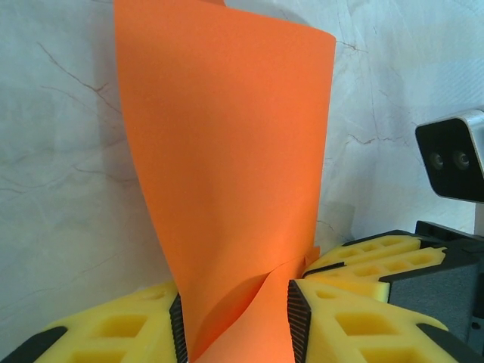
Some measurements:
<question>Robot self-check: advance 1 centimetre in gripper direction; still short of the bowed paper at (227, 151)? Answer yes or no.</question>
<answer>yes</answer>
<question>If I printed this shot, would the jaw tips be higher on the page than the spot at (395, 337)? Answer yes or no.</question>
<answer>yes</answer>
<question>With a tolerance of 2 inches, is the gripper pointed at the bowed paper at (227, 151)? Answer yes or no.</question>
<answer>yes</answer>
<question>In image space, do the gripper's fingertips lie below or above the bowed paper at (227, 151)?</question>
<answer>below</answer>
